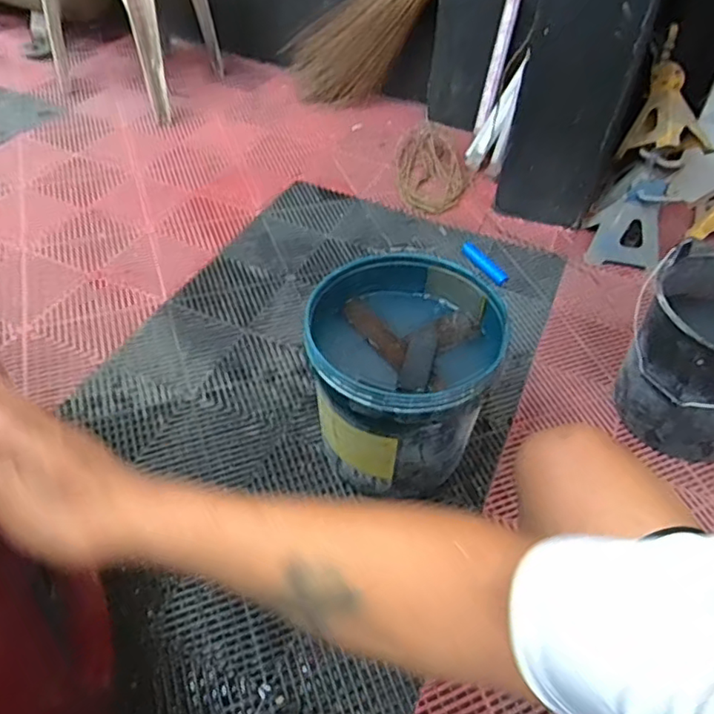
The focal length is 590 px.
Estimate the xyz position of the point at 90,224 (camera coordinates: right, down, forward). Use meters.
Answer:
(-0.680, -0.340, 1.580)

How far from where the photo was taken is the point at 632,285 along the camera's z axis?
151.9 centimetres

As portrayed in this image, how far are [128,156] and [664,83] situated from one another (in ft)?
5.243

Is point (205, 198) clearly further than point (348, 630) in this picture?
Yes

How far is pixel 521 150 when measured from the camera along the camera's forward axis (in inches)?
63.49

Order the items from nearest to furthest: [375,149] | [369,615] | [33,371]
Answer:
[369,615] → [33,371] → [375,149]

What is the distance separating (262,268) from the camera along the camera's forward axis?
1485 mm

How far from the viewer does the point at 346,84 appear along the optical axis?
2091mm

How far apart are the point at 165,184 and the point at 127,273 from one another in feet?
1.243

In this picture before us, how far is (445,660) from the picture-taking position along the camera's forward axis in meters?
0.344

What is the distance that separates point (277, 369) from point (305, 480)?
0.883 ft

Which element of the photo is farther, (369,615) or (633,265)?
(633,265)

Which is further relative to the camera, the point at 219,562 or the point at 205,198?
the point at 205,198

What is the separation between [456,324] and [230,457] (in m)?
0.484

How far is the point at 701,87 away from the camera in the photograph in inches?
74.48

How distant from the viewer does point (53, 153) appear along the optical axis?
5.947 ft

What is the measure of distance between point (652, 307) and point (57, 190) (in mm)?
1527

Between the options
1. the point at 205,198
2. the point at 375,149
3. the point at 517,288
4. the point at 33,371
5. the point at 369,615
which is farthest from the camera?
the point at 375,149

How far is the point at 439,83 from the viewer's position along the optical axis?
2.057 meters

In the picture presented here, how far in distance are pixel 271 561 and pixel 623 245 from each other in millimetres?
1507

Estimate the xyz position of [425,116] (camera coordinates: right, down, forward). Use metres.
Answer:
(0.241, -0.832, 2.042)

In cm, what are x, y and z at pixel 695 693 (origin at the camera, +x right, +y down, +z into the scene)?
(13.5, 13.4, 22.3)

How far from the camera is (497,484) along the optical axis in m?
1.063
